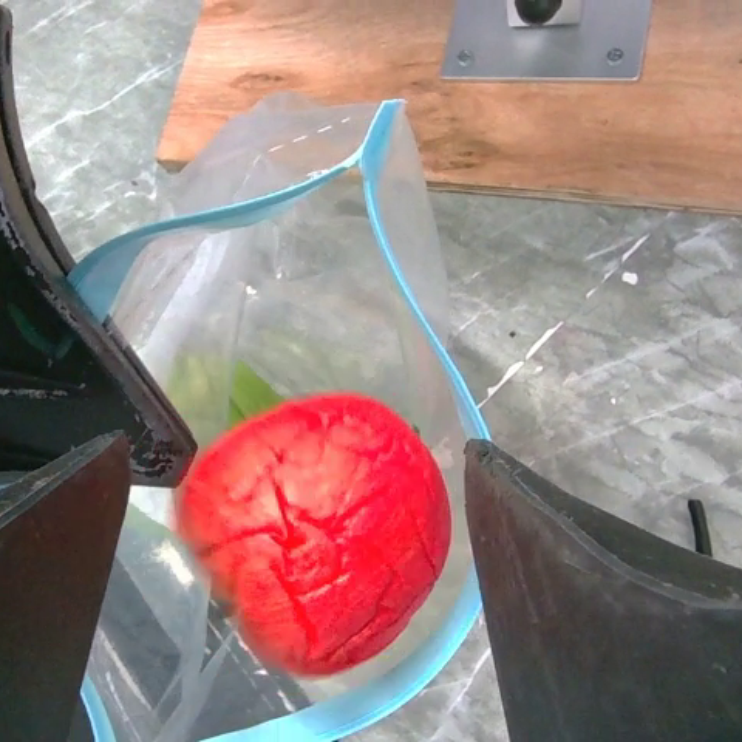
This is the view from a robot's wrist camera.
I need to move sideways to line up with the red fruit at 313,509, and the move is 0.005 metres right.
